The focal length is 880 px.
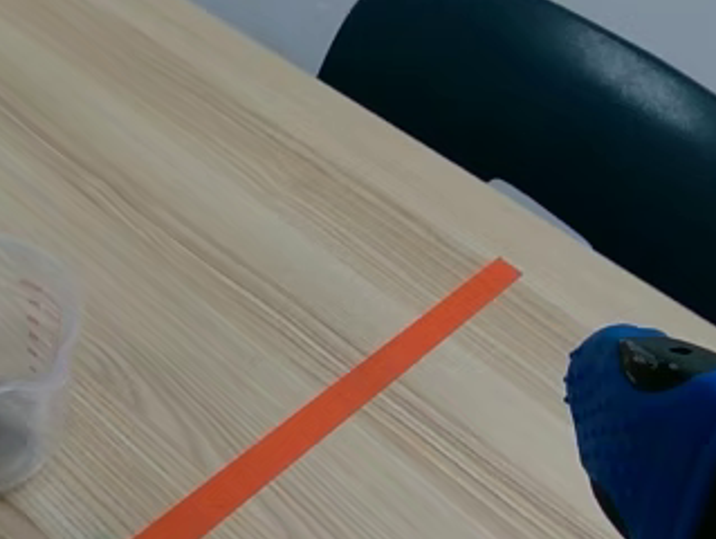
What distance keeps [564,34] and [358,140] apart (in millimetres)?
183

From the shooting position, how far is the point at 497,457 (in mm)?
454

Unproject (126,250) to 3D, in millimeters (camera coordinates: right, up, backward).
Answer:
(-135, 11, -506)

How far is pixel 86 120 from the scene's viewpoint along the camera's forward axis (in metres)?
0.591

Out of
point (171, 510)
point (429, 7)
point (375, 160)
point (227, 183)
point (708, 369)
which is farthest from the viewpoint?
point (429, 7)

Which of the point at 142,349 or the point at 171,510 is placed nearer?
the point at 171,510

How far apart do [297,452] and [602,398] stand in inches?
13.17

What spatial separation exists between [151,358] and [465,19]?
1.318 feet

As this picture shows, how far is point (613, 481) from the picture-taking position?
0.346ft

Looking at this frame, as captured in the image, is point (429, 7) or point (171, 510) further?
point (429, 7)

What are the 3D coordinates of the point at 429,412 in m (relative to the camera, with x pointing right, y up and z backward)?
(0.037, -0.076, -0.467)

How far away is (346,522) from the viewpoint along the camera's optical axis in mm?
405

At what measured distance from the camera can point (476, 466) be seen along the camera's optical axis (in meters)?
0.447

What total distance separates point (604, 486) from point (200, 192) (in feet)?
1.568

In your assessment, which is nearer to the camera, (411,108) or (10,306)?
(10,306)

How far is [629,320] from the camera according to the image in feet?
1.837

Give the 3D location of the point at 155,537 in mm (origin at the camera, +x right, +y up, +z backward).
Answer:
(-89, -118, -375)

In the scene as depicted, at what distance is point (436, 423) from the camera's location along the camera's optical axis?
46.2cm

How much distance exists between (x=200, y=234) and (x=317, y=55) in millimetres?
580

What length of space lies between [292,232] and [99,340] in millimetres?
150

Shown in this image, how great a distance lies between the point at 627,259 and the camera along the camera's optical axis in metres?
0.650

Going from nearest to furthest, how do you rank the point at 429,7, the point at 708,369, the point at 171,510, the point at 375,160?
the point at 708,369 < the point at 171,510 < the point at 375,160 < the point at 429,7

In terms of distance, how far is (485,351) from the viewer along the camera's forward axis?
511 mm
